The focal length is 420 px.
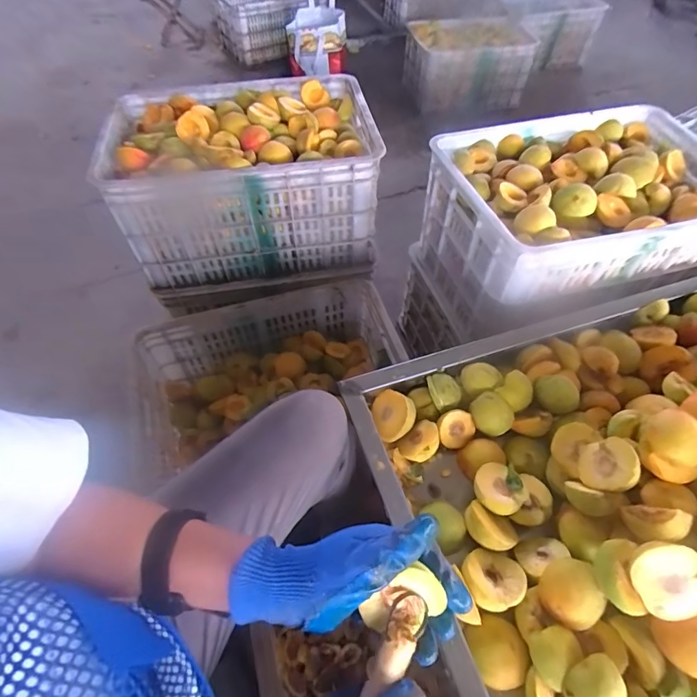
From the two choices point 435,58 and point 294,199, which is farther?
point 435,58

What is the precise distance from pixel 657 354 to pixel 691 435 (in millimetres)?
199

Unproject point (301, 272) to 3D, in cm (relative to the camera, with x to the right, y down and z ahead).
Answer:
(-10.5, -16.9, 94.8)

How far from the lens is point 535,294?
723 mm

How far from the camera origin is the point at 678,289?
70.7 cm

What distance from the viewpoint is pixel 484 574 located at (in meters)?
0.488

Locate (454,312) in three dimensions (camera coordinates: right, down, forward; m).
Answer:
(0.224, -0.076, 0.899)

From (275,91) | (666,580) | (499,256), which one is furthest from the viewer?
(275,91)

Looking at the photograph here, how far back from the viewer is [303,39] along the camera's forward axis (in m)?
1.781

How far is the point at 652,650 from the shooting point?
423mm

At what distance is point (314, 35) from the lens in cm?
174.6

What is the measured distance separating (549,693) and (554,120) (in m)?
0.930

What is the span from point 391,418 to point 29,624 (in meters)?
0.423

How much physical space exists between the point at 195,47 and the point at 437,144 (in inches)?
82.30

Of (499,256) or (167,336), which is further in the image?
(167,336)

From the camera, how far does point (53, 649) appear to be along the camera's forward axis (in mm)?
244

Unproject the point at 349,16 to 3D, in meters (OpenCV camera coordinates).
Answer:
(0.006, -1.550, 1.964)

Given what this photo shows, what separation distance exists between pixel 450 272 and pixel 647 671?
0.649 metres

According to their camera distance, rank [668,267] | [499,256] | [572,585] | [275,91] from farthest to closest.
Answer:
[275,91] > [668,267] > [499,256] > [572,585]

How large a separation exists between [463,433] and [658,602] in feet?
0.822

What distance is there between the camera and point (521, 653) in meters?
0.445

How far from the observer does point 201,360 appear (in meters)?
0.986

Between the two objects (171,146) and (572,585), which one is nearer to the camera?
(572,585)
